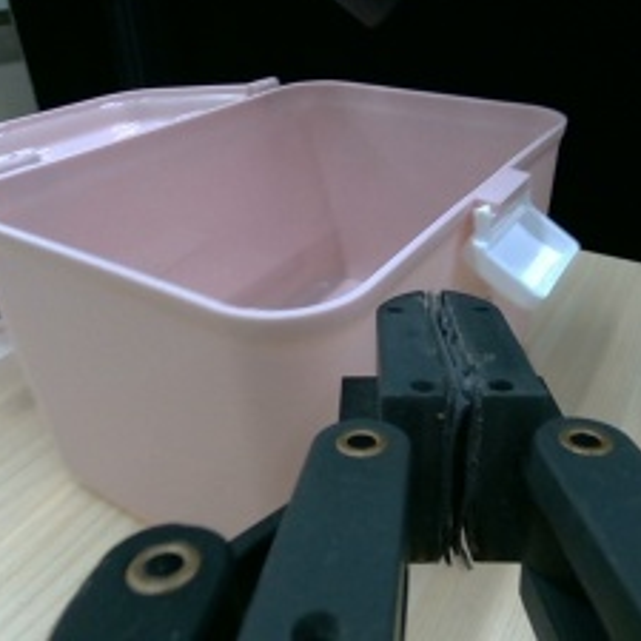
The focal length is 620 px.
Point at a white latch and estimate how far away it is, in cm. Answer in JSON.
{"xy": [522, 252], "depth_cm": 21.4}
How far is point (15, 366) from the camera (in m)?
0.34
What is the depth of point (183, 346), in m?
0.16
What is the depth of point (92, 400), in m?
0.21
